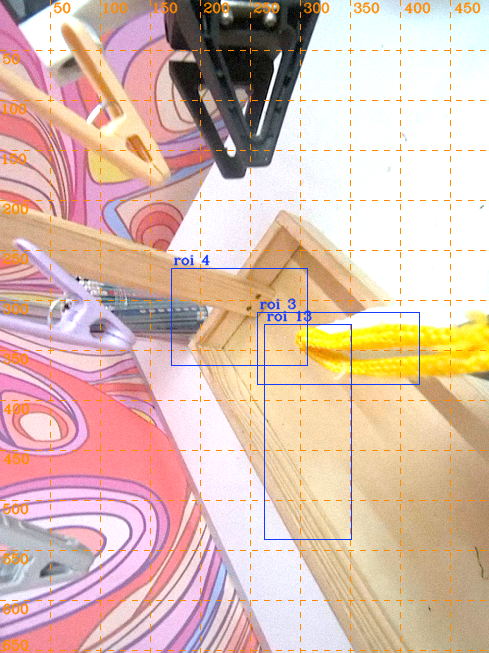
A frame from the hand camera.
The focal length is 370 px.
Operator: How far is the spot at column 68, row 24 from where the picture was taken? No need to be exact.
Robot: I'd estimate 21 centimeters.
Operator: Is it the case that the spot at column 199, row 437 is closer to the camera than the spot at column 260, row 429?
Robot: No
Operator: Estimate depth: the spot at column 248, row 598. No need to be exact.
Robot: The depth is 49 centimeters.
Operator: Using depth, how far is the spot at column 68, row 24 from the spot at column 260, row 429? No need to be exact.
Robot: Straight line: 41 centimeters.
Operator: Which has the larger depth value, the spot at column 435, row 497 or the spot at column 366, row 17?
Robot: That's the spot at column 366, row 17.
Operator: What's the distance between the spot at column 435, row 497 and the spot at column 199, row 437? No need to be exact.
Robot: Roughly 36 centimeters in a straight line.
